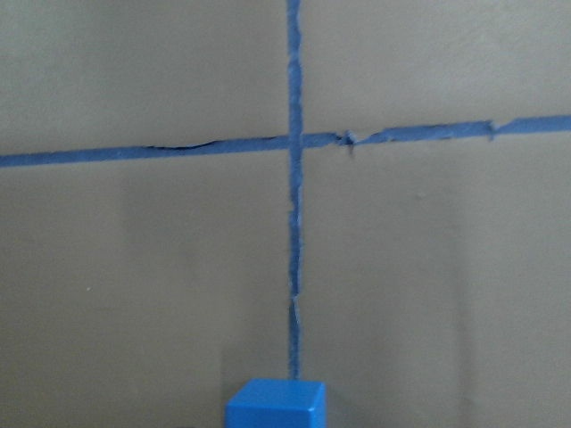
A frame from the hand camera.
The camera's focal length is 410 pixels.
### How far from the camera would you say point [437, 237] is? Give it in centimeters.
about 26.0cm

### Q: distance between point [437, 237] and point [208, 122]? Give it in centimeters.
about 17.6cm

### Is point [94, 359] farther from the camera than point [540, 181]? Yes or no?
yes

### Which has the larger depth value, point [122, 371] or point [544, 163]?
point [122, 371]

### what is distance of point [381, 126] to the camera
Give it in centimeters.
about 27.4cm

